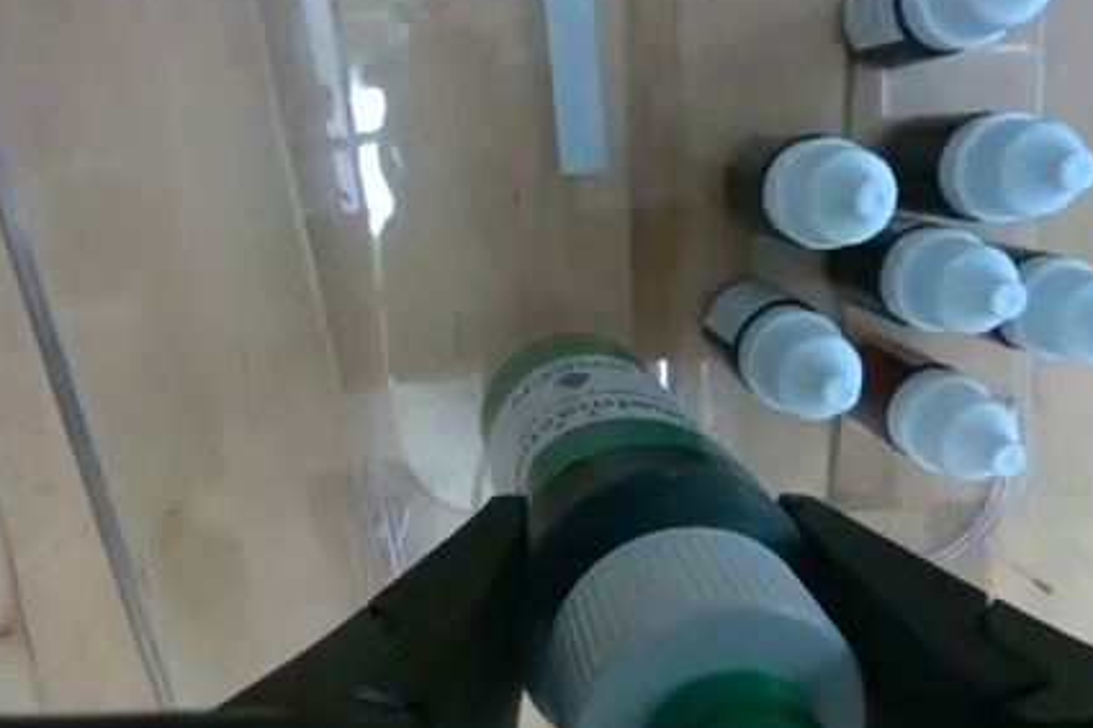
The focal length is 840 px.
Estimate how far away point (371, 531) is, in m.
0.180
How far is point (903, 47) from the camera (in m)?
0.143
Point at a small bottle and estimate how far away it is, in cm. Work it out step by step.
Location: (991, 168)
Edge pixels: (991, 114), (991, 219)
Size in pixels = 219 - 114 = 105 px
Actual size ≈ 1.7 cm
Distance from the camera = focal length * actual size / size in pixels = 840 * 1.7 / 105 = 13.6 cm
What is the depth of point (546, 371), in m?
0.150
